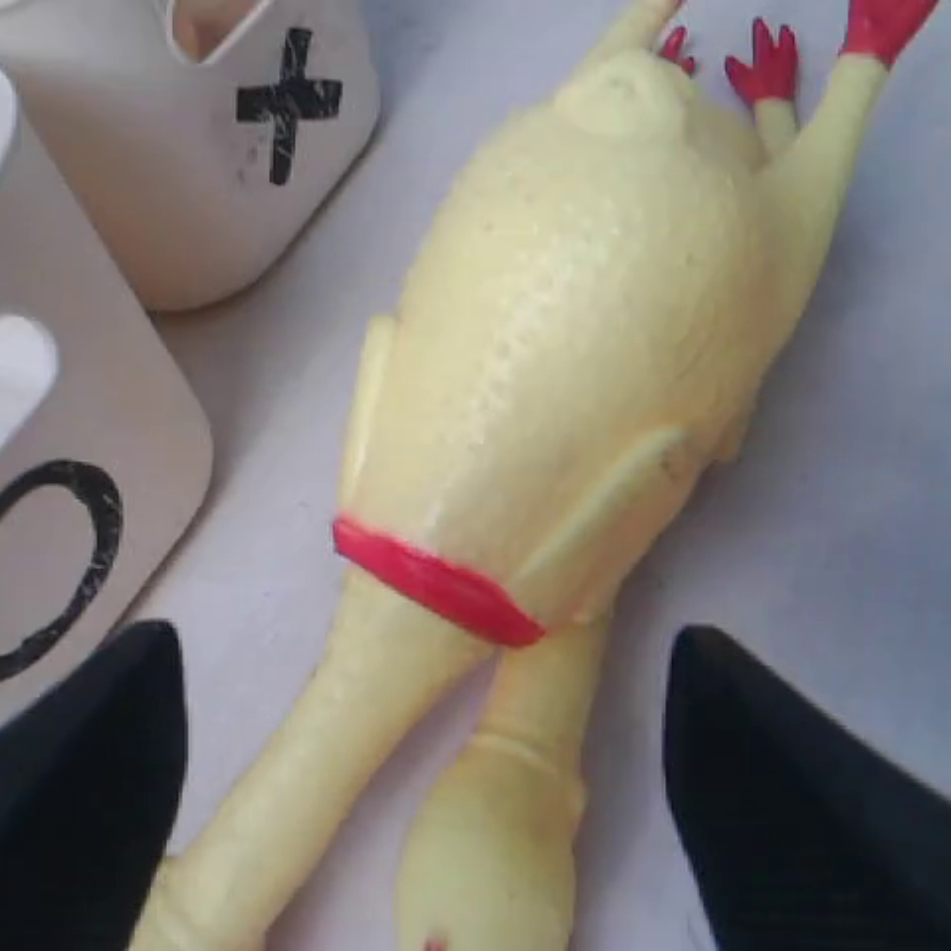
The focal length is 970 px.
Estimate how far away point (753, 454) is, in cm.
29.4
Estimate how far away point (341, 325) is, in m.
0.369
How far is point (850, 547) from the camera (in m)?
0.270
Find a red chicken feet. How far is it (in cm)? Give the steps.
Pixel: (769, 78)
Edges: (726, 63), (797, 63)
Size in pixels = 797 - 726 = 71 px
Actual size ≈ 2.7 cm
Depth = focal length * actual size / size in pixels = 970 * 2.7 / 71 = 36.9 cm
